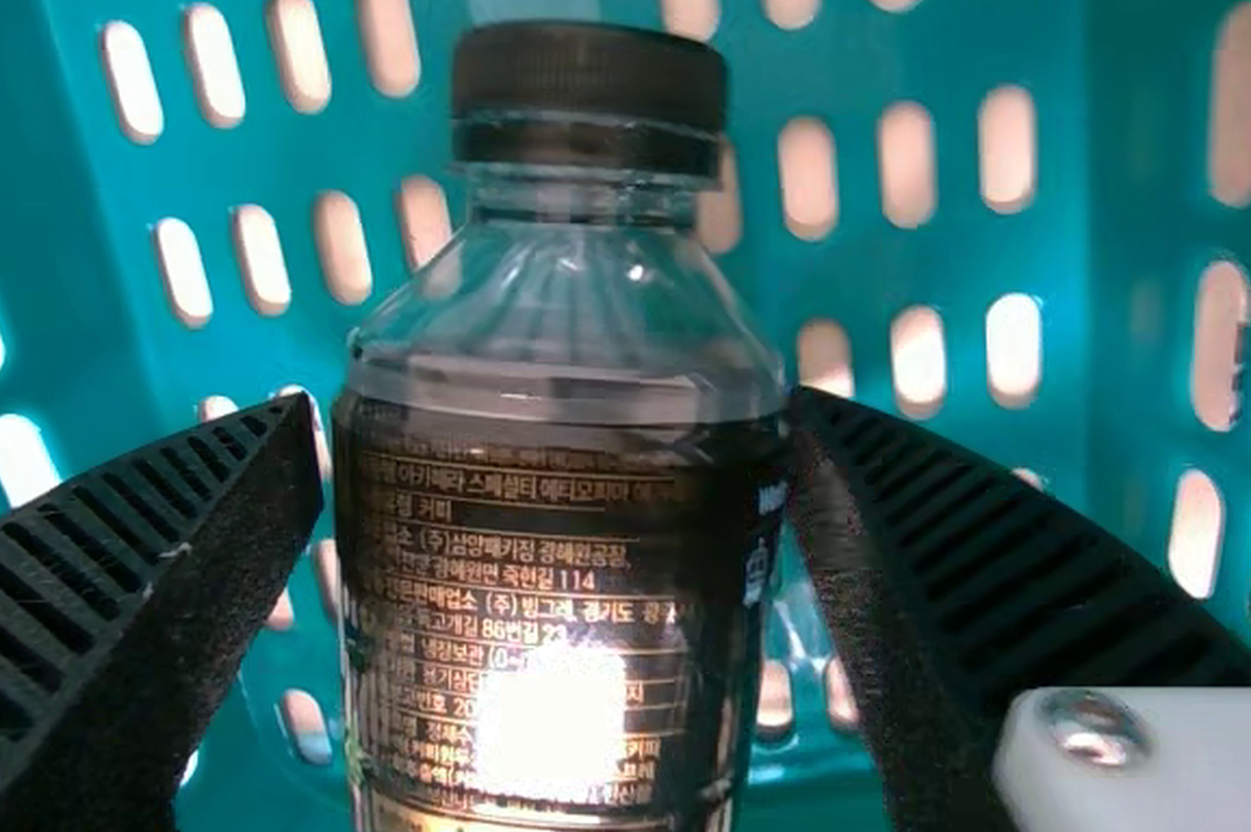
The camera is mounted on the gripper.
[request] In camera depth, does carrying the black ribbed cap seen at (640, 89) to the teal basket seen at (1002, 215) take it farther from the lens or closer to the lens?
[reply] farther
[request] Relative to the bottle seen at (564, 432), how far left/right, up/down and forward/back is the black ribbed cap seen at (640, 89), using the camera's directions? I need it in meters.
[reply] right by 0.009 m, up by 0.044 m, forward by 0.003 m
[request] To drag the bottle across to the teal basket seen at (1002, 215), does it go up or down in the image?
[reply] up
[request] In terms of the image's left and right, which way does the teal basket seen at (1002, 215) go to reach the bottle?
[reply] left
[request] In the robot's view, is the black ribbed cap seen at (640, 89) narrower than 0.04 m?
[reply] yes
